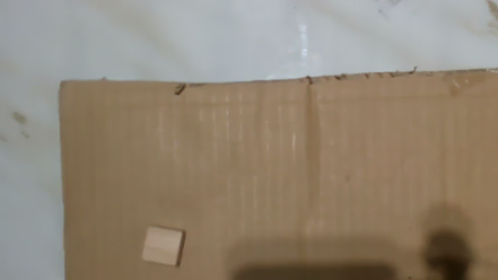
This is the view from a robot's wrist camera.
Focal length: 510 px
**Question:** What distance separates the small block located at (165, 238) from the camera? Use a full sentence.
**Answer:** Measured from the camera, the small block located at (165, 238) is 30.4cm away.

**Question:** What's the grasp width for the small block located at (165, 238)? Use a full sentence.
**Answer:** For the small block located at (165, 238), the width is 2.2cm.

